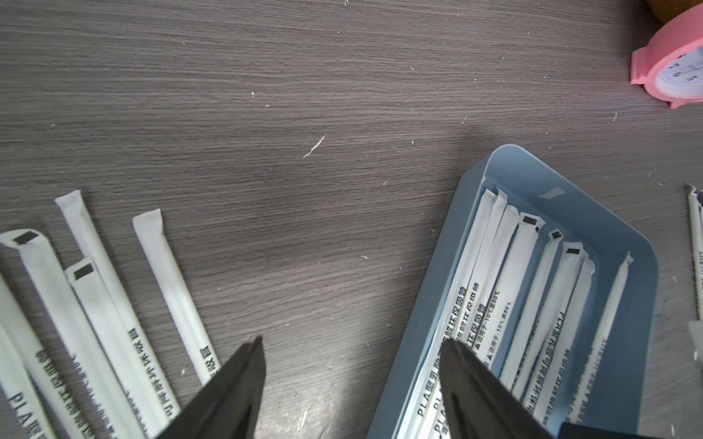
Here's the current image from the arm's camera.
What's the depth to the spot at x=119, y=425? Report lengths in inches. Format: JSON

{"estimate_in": 6.0}

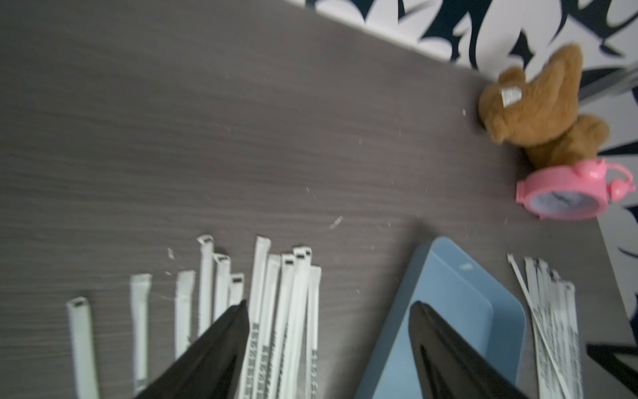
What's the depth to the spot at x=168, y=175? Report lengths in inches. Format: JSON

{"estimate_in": 9.5}

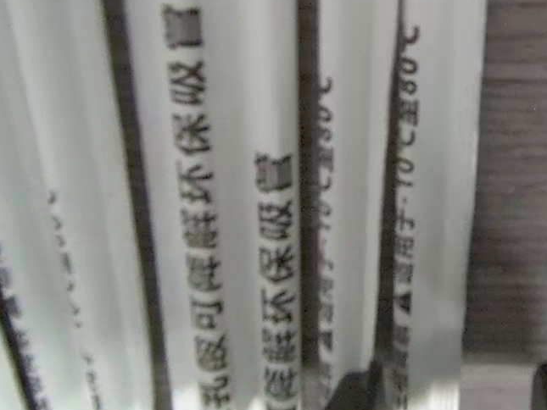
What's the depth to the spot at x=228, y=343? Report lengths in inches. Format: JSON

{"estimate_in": 4.3}

